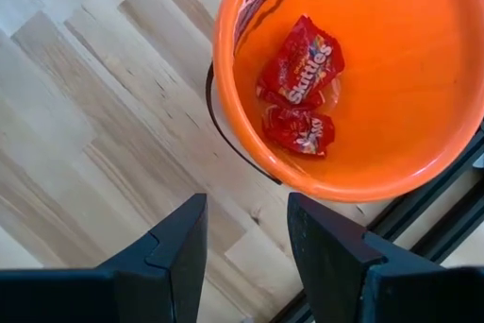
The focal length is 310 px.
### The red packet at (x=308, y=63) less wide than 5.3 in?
yes

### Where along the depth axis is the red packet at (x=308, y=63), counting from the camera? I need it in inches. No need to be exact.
11

